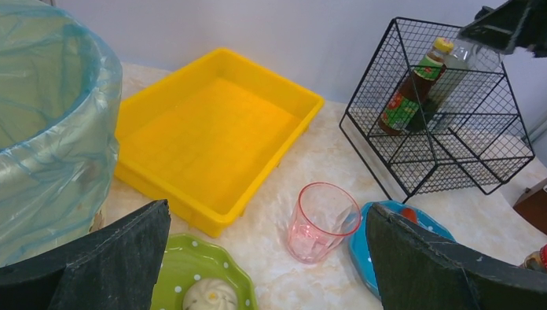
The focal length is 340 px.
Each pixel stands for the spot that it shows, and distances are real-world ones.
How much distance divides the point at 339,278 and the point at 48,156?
0.39 m

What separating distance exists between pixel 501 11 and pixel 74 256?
0.52 m

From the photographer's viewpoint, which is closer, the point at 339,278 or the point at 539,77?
the point at 339,278

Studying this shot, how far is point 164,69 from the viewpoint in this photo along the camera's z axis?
0.71 meters

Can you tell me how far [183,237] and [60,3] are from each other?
1.687ft

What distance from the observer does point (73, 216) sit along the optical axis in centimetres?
24.5

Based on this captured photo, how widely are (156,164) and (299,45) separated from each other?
400 mm

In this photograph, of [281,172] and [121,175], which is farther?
[281,172]

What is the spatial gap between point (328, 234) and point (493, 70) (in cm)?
49.6

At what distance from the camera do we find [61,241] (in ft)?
0.78

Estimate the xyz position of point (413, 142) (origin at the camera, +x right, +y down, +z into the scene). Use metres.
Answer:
(0.308, -0.026, 0.754)

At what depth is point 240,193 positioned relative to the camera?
51.9 cm

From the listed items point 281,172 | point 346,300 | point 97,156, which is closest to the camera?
point 97,156

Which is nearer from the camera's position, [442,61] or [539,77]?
[442,61]

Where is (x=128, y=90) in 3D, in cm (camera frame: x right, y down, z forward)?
(-27.1, -12.1, 62.9)

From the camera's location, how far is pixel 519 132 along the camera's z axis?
940 millimetres

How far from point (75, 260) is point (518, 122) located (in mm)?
1101

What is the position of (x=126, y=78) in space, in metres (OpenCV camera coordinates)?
(-0.285, -0.148, 0.650)

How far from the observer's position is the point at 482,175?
0.73 m

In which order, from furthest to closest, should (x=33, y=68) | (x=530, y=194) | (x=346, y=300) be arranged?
(x=530, y=194) > (x=346, y=300) > (x=33, y=68)

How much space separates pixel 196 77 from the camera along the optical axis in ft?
2.12

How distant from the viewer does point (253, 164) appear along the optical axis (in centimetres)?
57.0

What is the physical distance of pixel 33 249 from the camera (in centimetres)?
21.8
